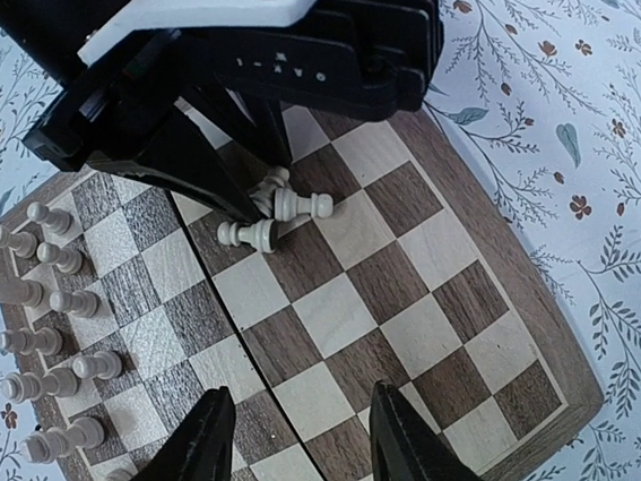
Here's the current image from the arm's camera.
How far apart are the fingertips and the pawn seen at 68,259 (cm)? 16.0 cm
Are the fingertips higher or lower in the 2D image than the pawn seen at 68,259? lower
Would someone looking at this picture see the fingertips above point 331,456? yes
